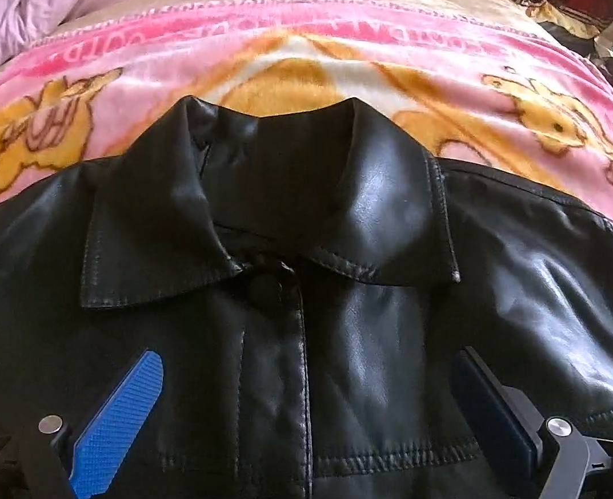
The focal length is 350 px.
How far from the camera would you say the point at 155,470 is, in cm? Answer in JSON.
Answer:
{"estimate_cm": 11.7}
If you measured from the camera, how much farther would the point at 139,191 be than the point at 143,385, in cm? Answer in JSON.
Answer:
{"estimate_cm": 8.0}
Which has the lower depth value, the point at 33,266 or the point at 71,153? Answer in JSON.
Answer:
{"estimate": "point at 33,266"}
